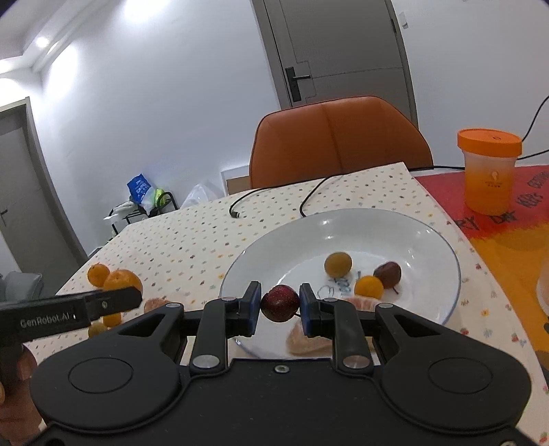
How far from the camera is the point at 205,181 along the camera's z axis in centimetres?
182.8

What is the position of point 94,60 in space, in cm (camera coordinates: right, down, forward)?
(-160.2, -141.8, 137.3)

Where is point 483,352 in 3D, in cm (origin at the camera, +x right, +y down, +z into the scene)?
(5.6, 3.5, 4.8)

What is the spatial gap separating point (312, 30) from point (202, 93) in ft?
2.771

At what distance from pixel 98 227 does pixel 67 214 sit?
0.428m

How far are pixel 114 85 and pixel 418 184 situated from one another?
2207 millimetres

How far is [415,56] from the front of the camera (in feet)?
3.659

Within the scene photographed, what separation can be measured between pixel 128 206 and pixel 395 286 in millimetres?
2121

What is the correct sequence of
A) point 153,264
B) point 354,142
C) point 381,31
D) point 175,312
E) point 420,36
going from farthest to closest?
point 381,31
point 420,36
point 354,142
point 153,264
point 175,312

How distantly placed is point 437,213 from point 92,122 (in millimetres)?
2483

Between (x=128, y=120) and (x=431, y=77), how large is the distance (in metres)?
2.116

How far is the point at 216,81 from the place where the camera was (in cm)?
147.6

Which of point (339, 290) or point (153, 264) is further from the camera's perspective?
point (153, 264)

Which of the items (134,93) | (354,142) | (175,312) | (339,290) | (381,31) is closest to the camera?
(175,312)

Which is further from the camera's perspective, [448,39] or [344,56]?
[344,56]

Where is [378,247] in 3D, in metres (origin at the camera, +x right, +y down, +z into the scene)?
(0.102, 0.021, 0.256)

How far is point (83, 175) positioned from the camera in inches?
75.21

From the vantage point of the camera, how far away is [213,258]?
0.340 meters

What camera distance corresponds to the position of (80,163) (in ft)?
6.075

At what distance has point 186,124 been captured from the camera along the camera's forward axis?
163.9 cm

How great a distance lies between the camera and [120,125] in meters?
1.661

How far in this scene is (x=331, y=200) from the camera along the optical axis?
0.412 m

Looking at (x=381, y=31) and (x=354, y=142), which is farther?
(x=381, y=31)
